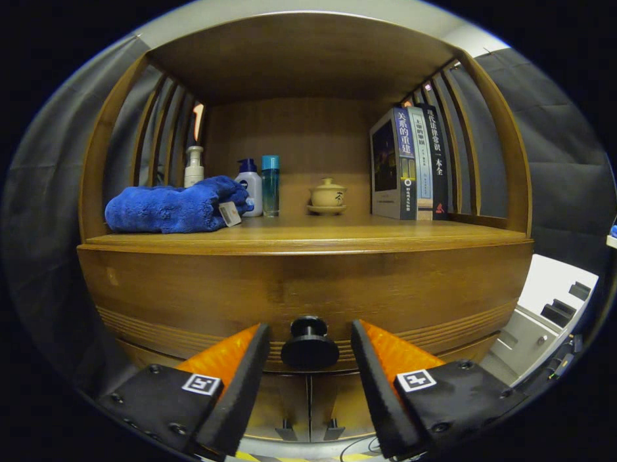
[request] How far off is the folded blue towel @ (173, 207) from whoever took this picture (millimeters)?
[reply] The distance from the camera to the folded blue towel @ (173, 207) is 191 millimeters.
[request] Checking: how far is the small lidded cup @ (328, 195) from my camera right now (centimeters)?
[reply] Along the camera's viewing axis, the small lidded cup @ (328, 195) is 42.8 centimeters out.
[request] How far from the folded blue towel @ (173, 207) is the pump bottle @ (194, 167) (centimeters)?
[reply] The real-world distance between the pump bottle @ (194, 167) and the folded blue towel @ (173, 207) is approximately 27.1 centimeters.
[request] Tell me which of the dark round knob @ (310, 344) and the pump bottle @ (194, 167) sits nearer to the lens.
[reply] In the depth comparison of the dark round knob @ (310, 344) and the pump bottle @ (194, 167), the closer one is the dark round knob.
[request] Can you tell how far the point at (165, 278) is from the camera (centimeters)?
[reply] From where the picture was taken, the point at (165, 278) is about 16.1 centimeters away.
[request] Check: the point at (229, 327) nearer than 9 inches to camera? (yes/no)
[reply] yes
